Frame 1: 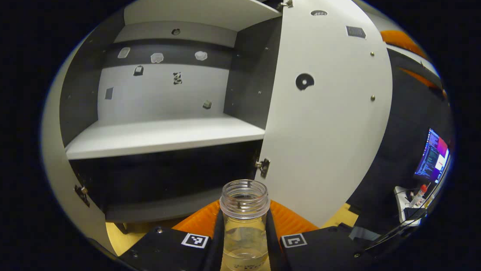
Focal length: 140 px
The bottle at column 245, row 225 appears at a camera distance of 9 centimeters.
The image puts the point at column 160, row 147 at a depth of 19 centimeters.
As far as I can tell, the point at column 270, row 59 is 30 centimeters from the camera.
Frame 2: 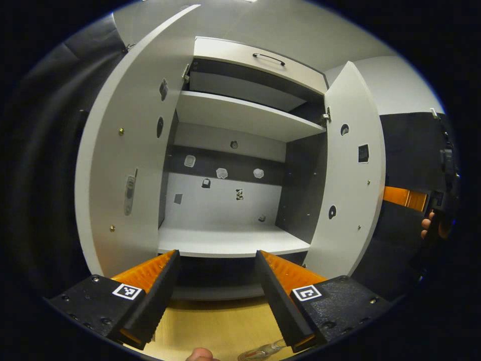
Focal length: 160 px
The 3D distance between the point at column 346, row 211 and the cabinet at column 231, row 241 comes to 34 centimeters.
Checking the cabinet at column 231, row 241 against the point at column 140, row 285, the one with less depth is the point at column 140, row 285.
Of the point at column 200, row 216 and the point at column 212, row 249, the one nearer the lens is the point at column 212, row 249.
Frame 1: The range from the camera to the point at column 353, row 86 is 15 centimeters.
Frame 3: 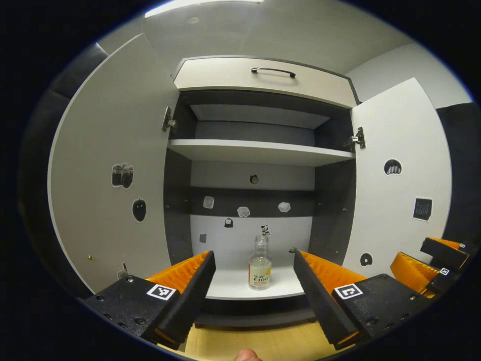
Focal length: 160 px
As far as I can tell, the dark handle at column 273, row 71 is 32 centimeters from the camera.
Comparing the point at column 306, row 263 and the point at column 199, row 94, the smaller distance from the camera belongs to the point at column 306, row 263.
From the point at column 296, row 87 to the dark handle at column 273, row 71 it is 8 centimeters.
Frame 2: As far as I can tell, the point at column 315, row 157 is 52 centimeters from the camera.
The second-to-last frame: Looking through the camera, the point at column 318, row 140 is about 51 centimeters away.
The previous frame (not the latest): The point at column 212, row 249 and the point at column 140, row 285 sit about 32 centimeters from each other.
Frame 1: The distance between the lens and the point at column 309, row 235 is 6 centimeters.
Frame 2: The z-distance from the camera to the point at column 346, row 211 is 34 centimeters.
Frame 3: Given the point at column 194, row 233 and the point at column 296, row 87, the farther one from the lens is the point at column 194, row 233.
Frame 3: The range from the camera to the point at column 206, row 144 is 35 centimeters.
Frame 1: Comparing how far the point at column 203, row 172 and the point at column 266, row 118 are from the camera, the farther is the point at column 203, row 172.
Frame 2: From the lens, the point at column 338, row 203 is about 38 centimeters away.
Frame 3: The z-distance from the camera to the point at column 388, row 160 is 22 centimeters.
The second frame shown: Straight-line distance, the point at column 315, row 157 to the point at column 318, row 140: 7 centimeters.
